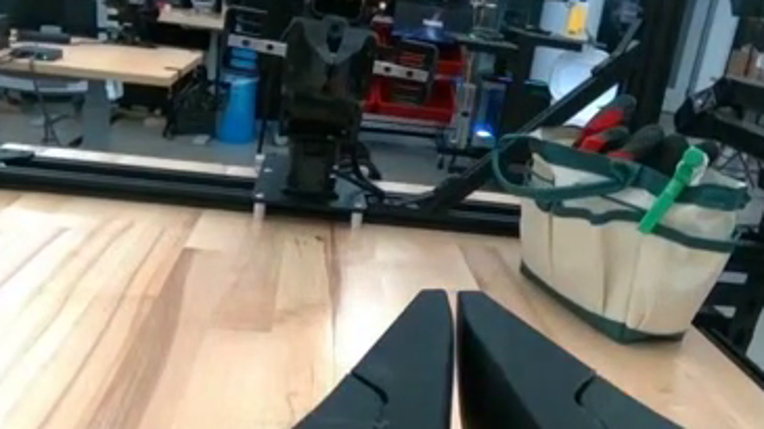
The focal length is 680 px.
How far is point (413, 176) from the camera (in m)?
4.209
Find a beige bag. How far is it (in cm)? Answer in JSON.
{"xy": [628, 277], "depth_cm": 55.7}
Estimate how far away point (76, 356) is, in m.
0.440
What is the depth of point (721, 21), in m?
5.372
